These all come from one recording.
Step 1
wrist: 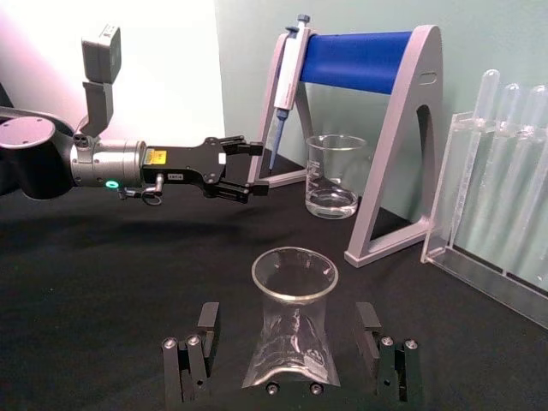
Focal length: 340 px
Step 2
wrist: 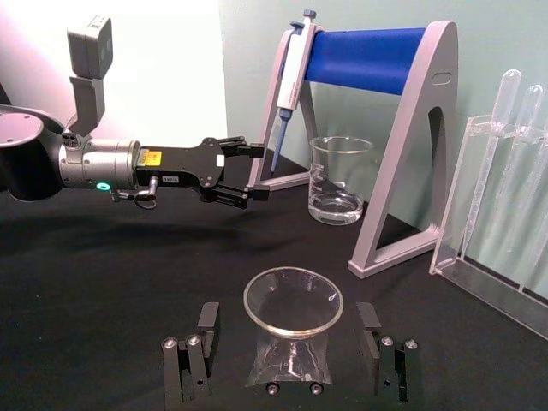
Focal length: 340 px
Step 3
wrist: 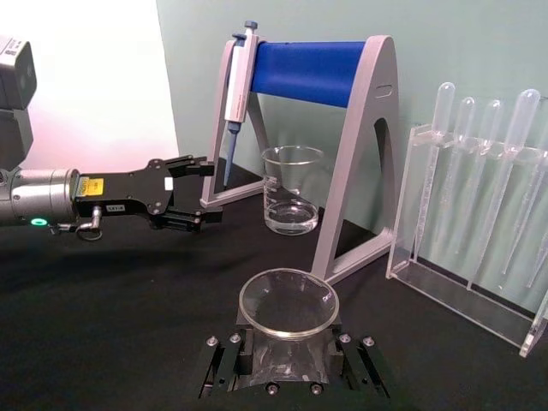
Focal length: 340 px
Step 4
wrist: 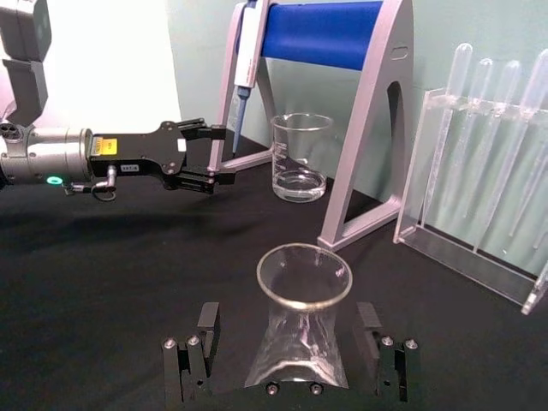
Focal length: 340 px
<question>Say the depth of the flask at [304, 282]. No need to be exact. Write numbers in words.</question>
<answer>One hundred eighty-eight millimetres</answer>
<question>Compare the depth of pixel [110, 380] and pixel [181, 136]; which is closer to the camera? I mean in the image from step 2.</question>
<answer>Pixel [110, 380]</answer>
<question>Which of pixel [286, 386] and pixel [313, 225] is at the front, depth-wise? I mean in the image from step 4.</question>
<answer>Pixel [286, 386]</answer>
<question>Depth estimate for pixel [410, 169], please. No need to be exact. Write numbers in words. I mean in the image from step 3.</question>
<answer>Three hundred sixty-four millimetres</answer>
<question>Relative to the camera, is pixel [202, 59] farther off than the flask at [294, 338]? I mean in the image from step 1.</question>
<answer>Yes</answer>
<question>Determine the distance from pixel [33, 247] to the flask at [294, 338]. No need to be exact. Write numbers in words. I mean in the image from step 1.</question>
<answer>Four hundred sixty-two millimetres</answer>
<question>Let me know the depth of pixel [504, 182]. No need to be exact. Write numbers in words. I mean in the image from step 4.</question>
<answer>Three hundred sixty-eight millimetres</answer>
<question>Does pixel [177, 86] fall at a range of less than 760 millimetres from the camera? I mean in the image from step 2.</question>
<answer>No</answer>
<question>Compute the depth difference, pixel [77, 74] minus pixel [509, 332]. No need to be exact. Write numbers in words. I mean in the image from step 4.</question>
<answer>Five hundred sixty-six millimetres</answer>
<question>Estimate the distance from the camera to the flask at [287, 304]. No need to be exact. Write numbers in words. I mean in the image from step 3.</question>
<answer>One hundred sixty-seven millimetres</answer>
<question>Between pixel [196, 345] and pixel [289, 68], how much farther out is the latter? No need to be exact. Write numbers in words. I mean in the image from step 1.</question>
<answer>Three hundred seventy-six millimetres</answer>
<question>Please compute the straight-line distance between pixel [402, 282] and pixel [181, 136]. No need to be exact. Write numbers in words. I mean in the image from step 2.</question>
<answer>Eight hundred fifty-five millimetres</answer>
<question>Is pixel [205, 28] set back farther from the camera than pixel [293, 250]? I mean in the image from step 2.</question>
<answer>Yes</answer>
